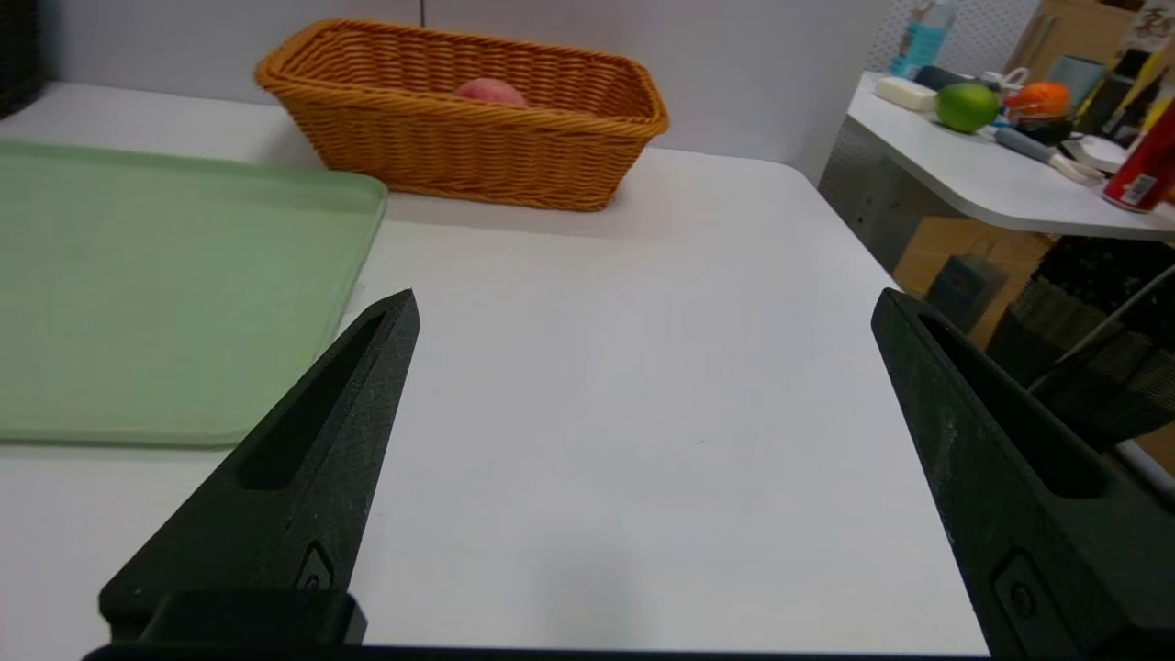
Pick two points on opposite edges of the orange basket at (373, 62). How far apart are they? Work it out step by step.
Real span ≈ 25.8 cm
Edges: (266, 89), (648, 141)
Span in the image = √((648 - 266)² + (141 - 89)²) = 386 px
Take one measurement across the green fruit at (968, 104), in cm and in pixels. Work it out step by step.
Real span ≈ 6.8 cm
Edges: (968, 83), (968, 132)
Span in the image = 132 - 83 = 49 px
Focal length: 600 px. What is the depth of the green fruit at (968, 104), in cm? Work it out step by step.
Distance = focal length · real span / span in the image = 600 · 6.8 / 49 = 83.3 cm
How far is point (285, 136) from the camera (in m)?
0.52
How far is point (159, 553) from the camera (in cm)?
6.3
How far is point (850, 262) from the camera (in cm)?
49.2
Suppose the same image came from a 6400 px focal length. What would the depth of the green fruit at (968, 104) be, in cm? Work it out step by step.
Distance = focal length · real span / span in the image = 6400 · 6.8 / 49 = 888.2 cm
